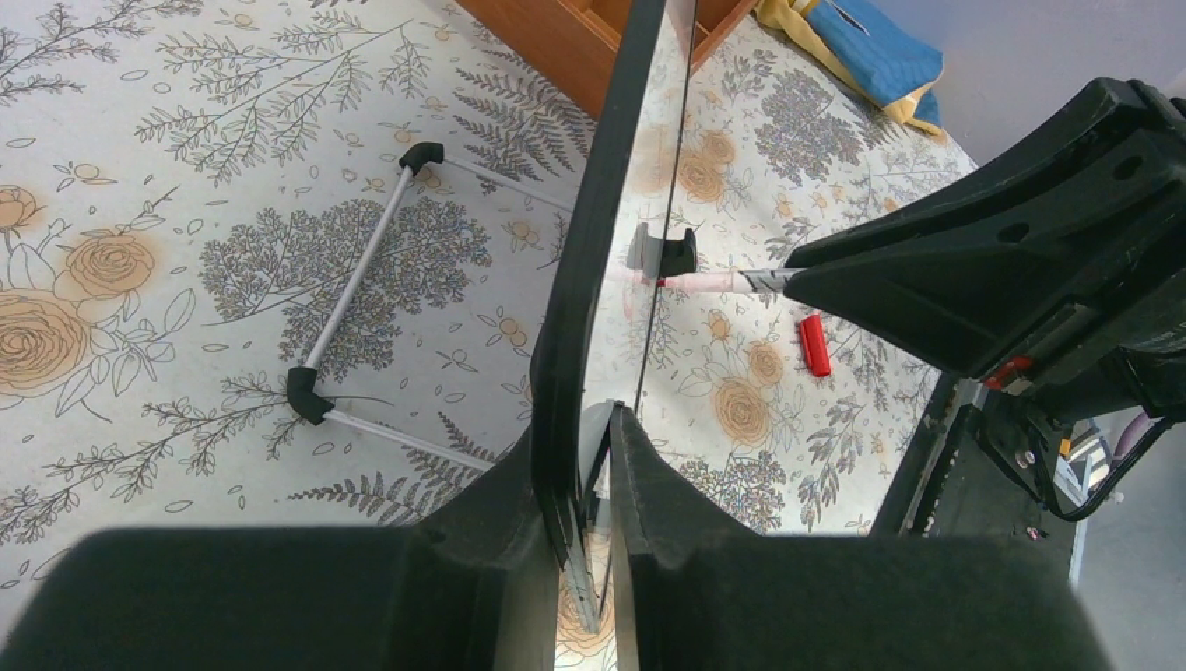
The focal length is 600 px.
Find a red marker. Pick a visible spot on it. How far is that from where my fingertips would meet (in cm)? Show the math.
Where the fingertips would meet: at (586, 418), depth ≈ 14.9 cm
Red marker: at (813, 341), depth ≈ 39.1 cm
Forward = object depth - fingertip depth = 39.1 - 14.9 = 24.2 cm
Right of the fingertips ≈ 14.4 cm
Down from the fingertips ≈ -1.9 cm
Distance = √(forward² + right² + down²) = √(24.2² + 14.4² + (-1.9)²) = 28.2 cm
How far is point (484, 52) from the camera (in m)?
0.37
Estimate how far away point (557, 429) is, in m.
0.09
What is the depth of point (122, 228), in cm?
24.0
